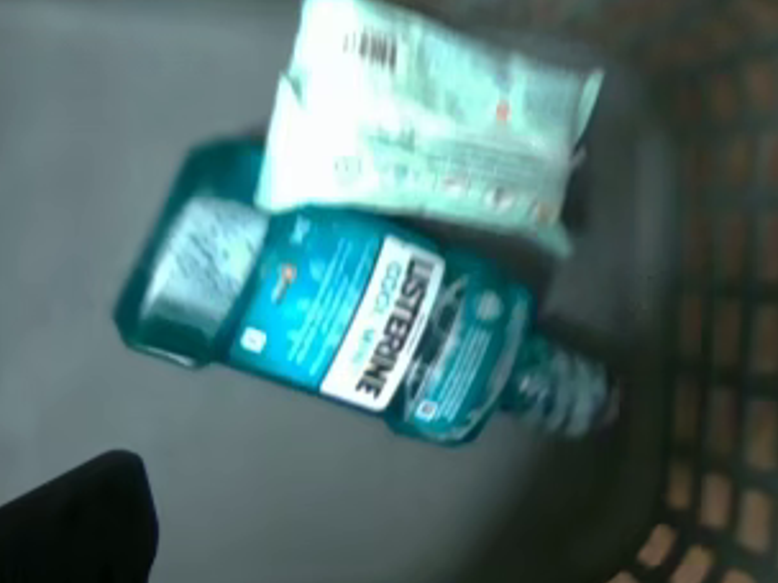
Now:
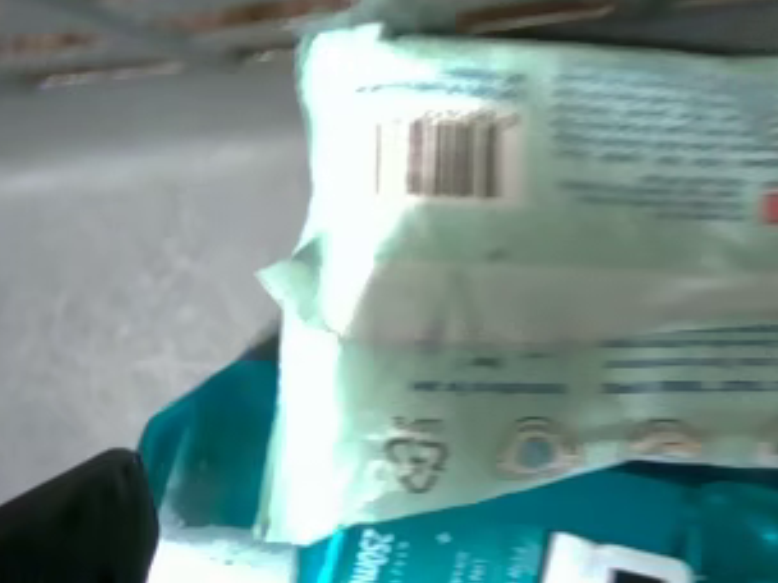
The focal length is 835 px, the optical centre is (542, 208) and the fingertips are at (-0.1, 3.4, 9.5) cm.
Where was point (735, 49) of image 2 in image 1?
[496, 41]
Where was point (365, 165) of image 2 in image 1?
[338, 40]
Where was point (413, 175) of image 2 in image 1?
[362, 50]
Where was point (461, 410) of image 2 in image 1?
[368, 155]
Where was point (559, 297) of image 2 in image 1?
[413, 120]
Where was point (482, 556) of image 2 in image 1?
[352, 239]
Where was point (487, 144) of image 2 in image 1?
[392, 48]
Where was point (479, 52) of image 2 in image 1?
[393, 9]
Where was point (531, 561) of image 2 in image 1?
[374, 245]
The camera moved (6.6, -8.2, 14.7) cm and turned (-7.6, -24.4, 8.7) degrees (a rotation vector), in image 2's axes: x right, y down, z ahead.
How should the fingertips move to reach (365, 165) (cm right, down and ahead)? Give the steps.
Same point in image 1: (338, 40)
Lens distortion: small
Corrected for the turn = (338, 40) rotated by (7.6, 24.4, -8.7) degrees = (665, -70)
Parallax in x = 665 - 365 = 300 px
Pixels from centre = 665 - 542 = 123 px
Depth = (focal length · move right - pixels from centre · move ahead) / parallax = (835 · 6.6 - 123 · 14.7) / 300 = (5511 - 1808.1) / 300 = 3702.9 / 300 = 12.3 cm
Right of the camera = (x - centre x) · depth / focal length = (365 - 542) · 12.3 / 835 = -2.6 cm
Down from the camera = (y - centre y) · depth / focal length = (165 - 208) · 12.3 / 835 = -0.6 cm
Offset = (right, down, depth) - fingertips = (-2.6, -0.6, 12.3) - (-0.1, 3.4, 9.5) = (-2.5, -4.0, 2.8) cm
Between the fingers? no
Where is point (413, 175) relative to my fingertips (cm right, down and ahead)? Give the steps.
Same point in image 1: (362, 50)
Lens distortion: small
Corrected for the turn = (362, 50) rotated by (7.6, 24.4, -8.7) degrees = (691, -66)
Parallax in x = 691 - 413 = 278 px
Pixels from centre = 691 - 542 = 149 px
Depth = (focal length · move right - pixels from centre · move ahead) / parallax = (835 · 6.6 - 149 · 14.7) / 278 = (5511 - 2190.3) / 278 = 3320.7 / 278 = 11.9 cm
Right of the camera = (x - centre x) · depth / focal length = (413 - 542) · 11.9 / 835 = -1.8 cm
Down from the camera = (y - centre y) · depth / focal length = (175 - 208) · 11.9 / 835 = -0.5 cm
Offset = (right, down, depth) - fingertips = (-1.8, -0.5, 11.9) - (-0.1, 3.4, 9.5) = (-1.7, -3.9, 2.4) cm
Between the fingers? no
